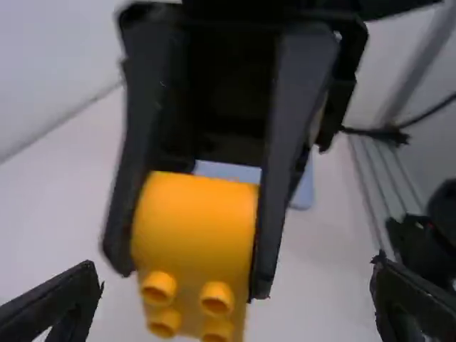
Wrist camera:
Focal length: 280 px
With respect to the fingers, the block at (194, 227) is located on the left.
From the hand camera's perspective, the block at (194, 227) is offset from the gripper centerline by 2.8 cm up.
